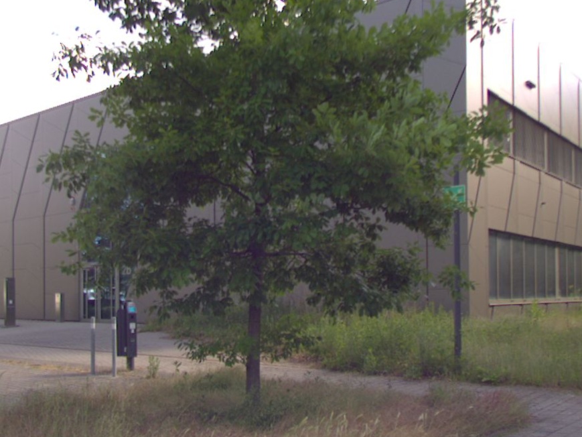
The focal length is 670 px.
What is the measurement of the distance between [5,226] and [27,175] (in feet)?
10.2

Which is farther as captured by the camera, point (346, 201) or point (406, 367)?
point (406, 367)

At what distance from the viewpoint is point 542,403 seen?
8629mm

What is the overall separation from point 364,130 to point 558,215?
73.2 ft

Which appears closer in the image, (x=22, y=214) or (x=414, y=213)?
(x=414, y=213)

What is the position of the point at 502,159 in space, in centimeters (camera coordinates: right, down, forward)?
(167, -44, 563)

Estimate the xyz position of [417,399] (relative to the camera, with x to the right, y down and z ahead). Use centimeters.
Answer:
(165, 230, 884)

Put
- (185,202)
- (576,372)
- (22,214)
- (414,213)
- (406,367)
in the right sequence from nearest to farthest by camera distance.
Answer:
(414,213) < (185,202) < (576,372) < (406,367) < (22,214)

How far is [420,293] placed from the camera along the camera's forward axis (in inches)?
349

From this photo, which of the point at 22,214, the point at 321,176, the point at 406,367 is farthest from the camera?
the point at 22,214

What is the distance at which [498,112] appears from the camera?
7434 millimetres

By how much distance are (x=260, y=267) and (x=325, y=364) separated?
5956 mm

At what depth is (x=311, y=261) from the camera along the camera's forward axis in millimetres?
8232

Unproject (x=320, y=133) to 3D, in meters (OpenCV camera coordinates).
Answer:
(0.26, -0.77, 6.45)

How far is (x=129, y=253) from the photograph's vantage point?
765 cm

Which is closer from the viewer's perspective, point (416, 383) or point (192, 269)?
point (192, 269)

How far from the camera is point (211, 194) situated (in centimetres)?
833

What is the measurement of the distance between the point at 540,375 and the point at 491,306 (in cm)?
962

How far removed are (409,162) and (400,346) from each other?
7449mm

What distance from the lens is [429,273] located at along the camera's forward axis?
8284 millimetres

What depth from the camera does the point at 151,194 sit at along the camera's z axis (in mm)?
7384

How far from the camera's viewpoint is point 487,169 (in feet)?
18.5

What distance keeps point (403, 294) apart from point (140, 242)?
3209 millimetres
